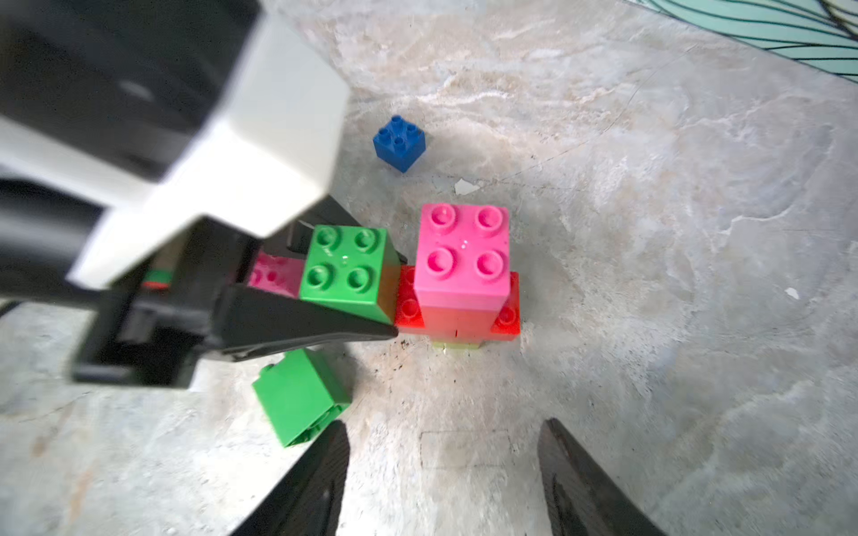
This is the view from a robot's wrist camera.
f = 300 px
Input: How wide do my fingers need to spread to hold the blue brick located at (399,141)? A rough figure will do. Tell me briefly.
Output: Roughly 38 mm.
Input: Now determine: the blue brick located at (399,141) or the pink brick located at (464,251), which is farther from the camera? Tell me briefly.
Output: The blue brick, it's more distant.
Input: what's the real distance the pink brick located at (464,251) to the blue brick located at (399,141)
A rough figure will do. Tell me briefly.
Output: Roughly 172 mm in a straight line.
